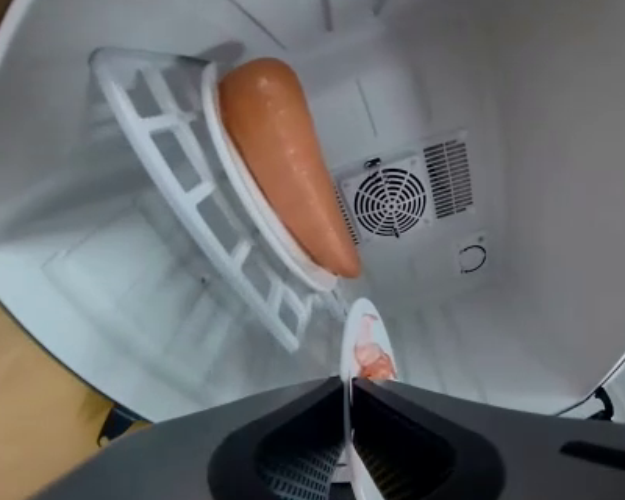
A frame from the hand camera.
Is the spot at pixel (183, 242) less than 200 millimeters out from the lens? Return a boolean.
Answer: False
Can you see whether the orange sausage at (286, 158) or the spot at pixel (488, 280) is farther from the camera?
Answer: The spot at pixel (488, 280).
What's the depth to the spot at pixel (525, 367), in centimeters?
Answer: 17.3 centimeters.
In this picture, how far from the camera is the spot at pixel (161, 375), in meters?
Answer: 0.191 meters.
